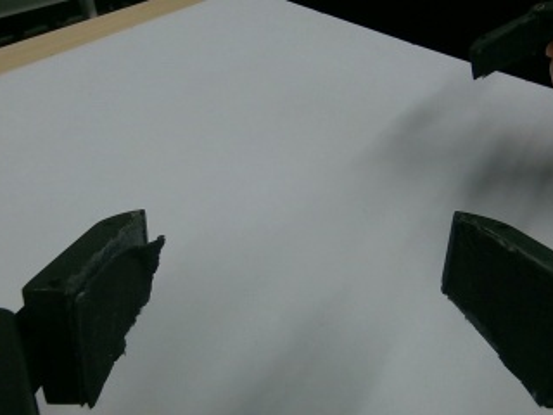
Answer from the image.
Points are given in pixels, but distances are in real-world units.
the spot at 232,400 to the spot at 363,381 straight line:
63 millimetres.
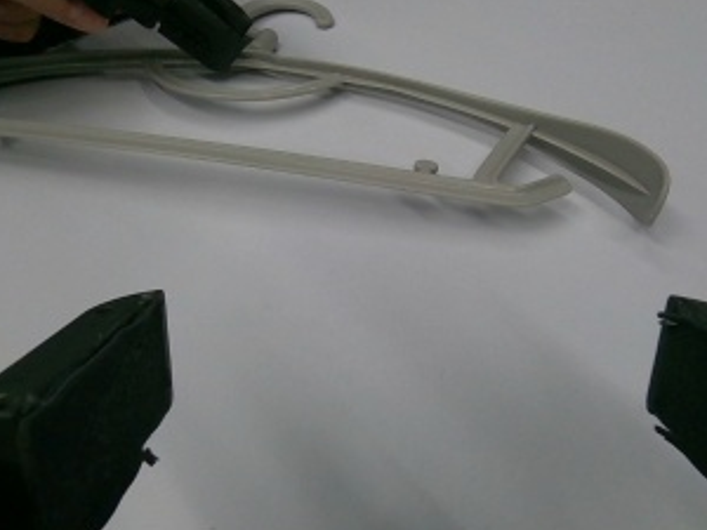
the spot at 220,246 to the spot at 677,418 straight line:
178 millimetres.
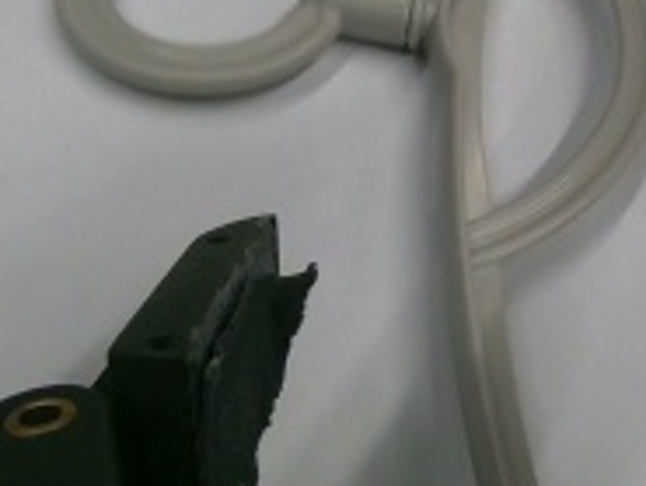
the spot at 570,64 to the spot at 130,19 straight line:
108 millimetres.
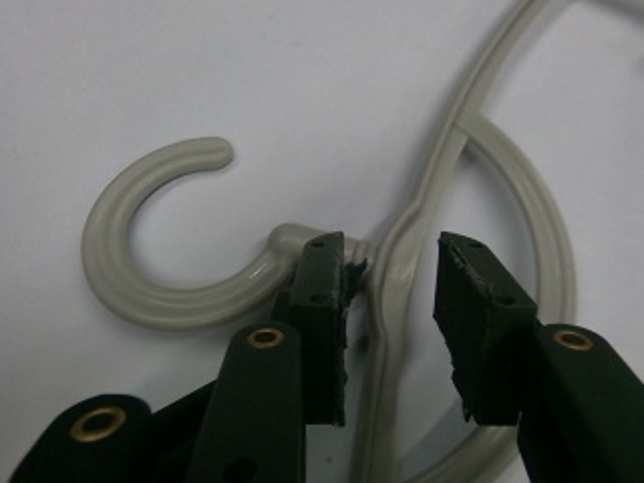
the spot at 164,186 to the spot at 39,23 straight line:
106 millimetres.
